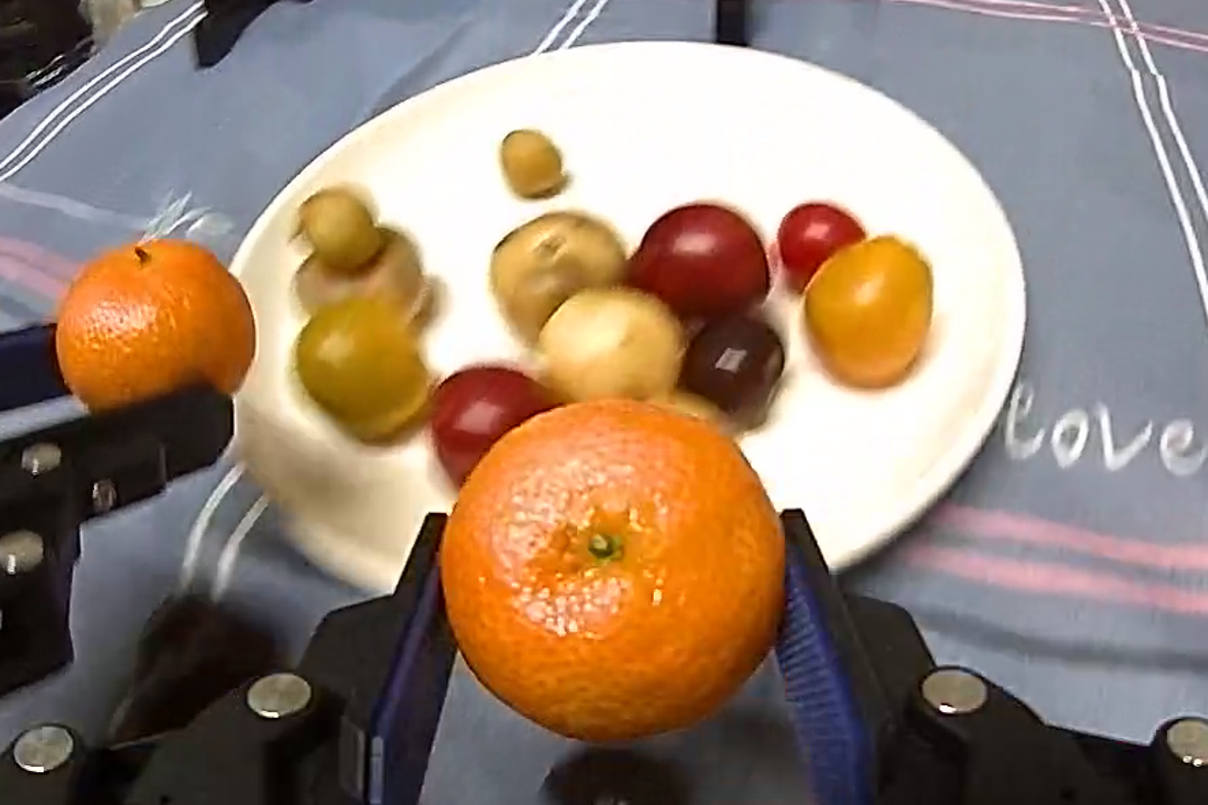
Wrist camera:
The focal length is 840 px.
Input: Is the width of the orange-yellow fruit seen at <613, 549> under 0.7 inches? True or false?
Output: false
Input: is the white oval plate seen at <658, 123> down or up from the orange-yellow fruit seen at <613, 549> in the frame
Output: up
Input: In camera depth, does carrying the orange-yellow fruit seen at <613, 549> to the red tomato seen at <483, 400> take it farther from the lens or closer to the lens?
Output: farther
Input: With the red tomato seen at <483, 400> as the fixed target, is the white oval plate seen at <658, 123> moved down or up in the image?
Output: down
Input: If the robot picked up the red tomato seen at <483, 400> and carried it to the white oval plate seen at <658, 123>, would that object end up farther from the camera or closer to it than where it started?
Output: farther
